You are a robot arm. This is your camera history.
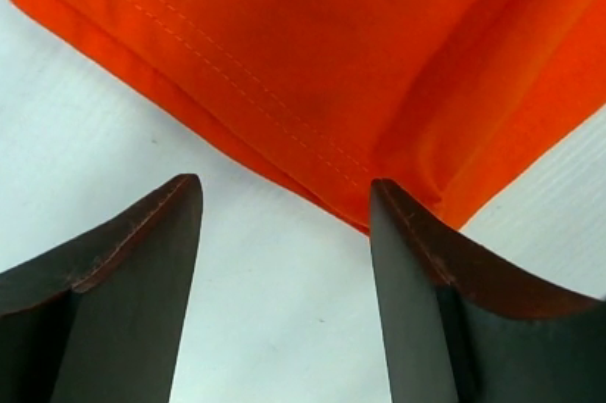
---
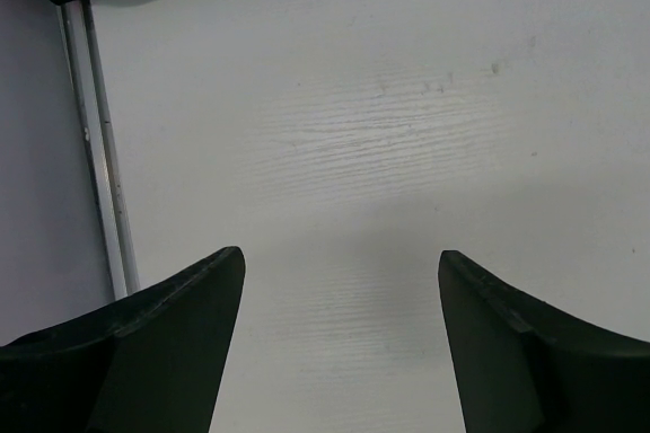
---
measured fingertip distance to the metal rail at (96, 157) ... 281 millimeters.
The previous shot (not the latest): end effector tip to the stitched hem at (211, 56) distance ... 58 millimeters.
